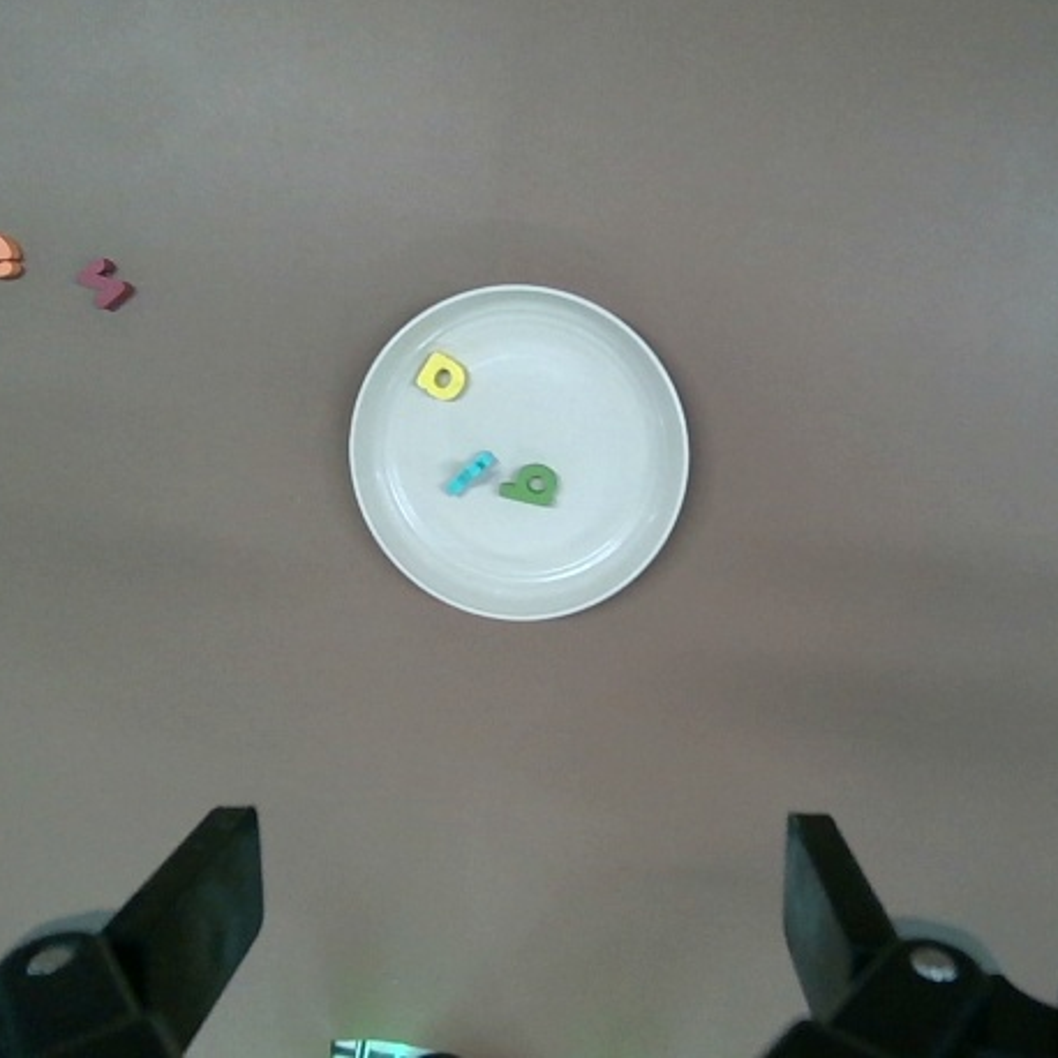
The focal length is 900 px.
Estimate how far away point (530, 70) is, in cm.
49.7
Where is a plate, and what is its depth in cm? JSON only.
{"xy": [562, 386], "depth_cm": 53.2}
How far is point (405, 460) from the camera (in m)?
0.54
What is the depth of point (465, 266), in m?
0.52
